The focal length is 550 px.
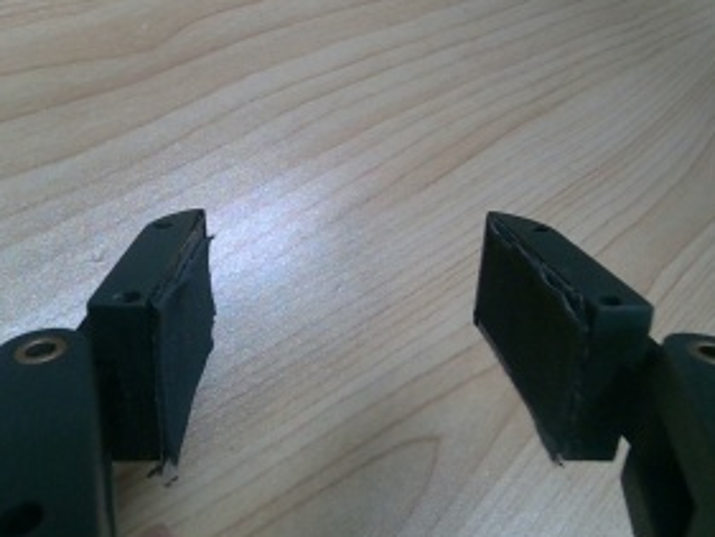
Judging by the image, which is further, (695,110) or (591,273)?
(695,110)

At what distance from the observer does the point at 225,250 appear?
0.418 ft

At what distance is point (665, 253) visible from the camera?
0.639ft

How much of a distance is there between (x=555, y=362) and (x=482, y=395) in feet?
0.196

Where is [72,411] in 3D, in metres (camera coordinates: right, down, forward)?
(-0.032, 0.016, 0.059)

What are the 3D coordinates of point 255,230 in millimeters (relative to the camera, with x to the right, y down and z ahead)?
(-25, -9, 133)

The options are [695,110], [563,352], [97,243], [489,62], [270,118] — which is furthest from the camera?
[695,110]

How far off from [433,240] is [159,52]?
0.090 meters

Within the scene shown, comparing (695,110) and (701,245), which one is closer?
(701,245)

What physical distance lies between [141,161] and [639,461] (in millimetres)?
114

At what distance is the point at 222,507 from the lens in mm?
105

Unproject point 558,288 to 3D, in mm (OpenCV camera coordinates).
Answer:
(28, 3, 82)

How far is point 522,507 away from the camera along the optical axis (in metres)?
0.132

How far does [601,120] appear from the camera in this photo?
0.214 meters

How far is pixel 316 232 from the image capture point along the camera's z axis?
140 mm

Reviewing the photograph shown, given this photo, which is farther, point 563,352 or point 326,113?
point 326,113

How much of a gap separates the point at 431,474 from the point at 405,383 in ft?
0.069

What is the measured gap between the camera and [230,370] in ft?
0.382

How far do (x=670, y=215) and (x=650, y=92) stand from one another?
63 millimetres

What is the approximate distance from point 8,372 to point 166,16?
119 mm

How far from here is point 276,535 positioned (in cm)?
10.7

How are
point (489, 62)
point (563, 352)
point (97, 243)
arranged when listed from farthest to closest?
point (489, 62) → point (97, 243) → point (563, 352)

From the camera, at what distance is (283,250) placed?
5.27 inches
